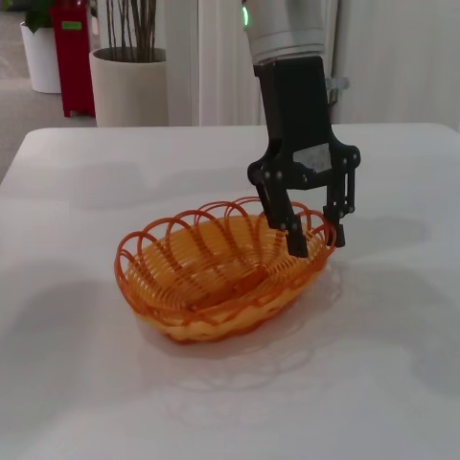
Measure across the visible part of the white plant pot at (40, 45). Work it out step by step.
Real size ~ 35.5 cm
Edge pixels: (37, 29), (47, 92)
Size in pixels = sqrt((47 - 37)**2 + (92 - 29)**2) = 64 px
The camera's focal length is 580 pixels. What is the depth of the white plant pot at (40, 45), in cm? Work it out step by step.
Distance from the camera = focal length * real size / size in pixels = 580 * 35.5 / 64 = 321.7 cm
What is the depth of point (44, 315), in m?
0.408
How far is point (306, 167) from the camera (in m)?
0.392
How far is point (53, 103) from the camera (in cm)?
340.8
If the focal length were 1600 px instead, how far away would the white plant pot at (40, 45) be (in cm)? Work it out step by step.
Distance from the camera = focal length * real size / size in pixels = 1600 * 35.5 / 64 = 887.5 cm
